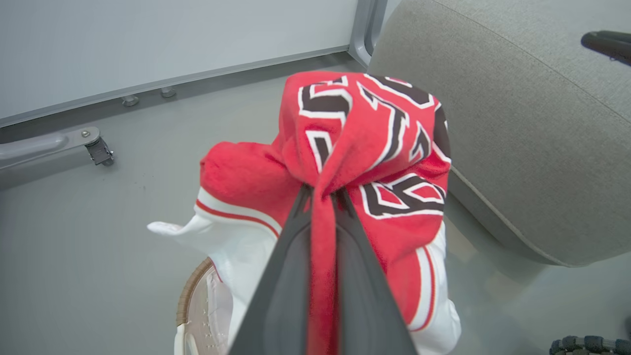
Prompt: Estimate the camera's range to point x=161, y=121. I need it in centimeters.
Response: 60.4 centimeters

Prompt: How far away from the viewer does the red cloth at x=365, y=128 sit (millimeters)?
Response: 98 millimeters

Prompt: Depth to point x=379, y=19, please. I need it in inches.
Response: 30.1 inches

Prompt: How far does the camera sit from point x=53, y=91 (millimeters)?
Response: 473 millimeters

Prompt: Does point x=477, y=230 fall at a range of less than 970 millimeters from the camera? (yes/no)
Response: yes

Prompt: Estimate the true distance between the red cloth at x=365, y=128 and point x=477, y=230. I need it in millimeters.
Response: 565 millimeters

